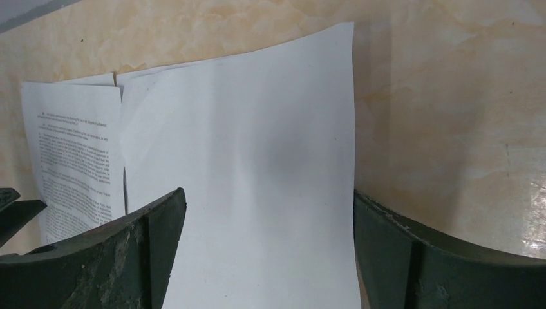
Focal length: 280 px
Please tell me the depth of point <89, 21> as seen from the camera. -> 25.6 centimeters
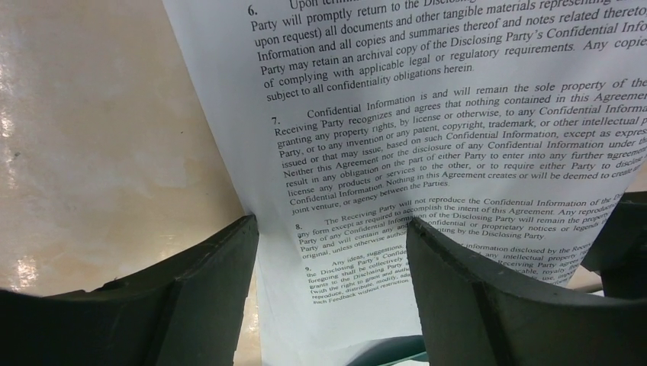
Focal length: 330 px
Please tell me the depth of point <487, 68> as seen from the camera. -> 12.3 centimeters
